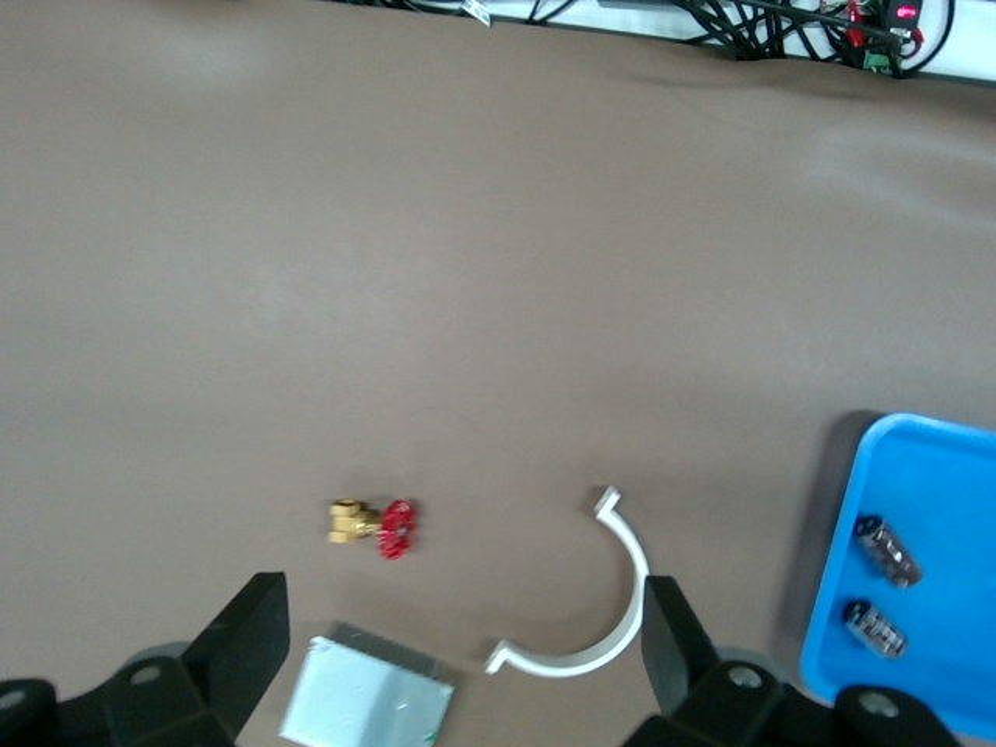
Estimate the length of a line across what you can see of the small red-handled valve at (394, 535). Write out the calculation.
Actual size ≈ 5.0 cm
Edges: (388, 559), (403, 502)
Size in pixels = √((403 − 388)² + (559 − 502)²) = 59 px
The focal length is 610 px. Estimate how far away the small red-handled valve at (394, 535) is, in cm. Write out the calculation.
Distance from the camera = focal length × actual size ÷ size in pixels = 610 × 5.0 ÷ 59 = 51.7 cm
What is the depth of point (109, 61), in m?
0.539
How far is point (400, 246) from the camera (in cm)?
54.1
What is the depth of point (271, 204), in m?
0.542
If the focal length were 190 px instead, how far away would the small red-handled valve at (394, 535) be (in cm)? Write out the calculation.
Distance from the camera = focal length × actual size ÷ size in pixels = 190 × 5.0 ÷ 59 = 16.1 cm
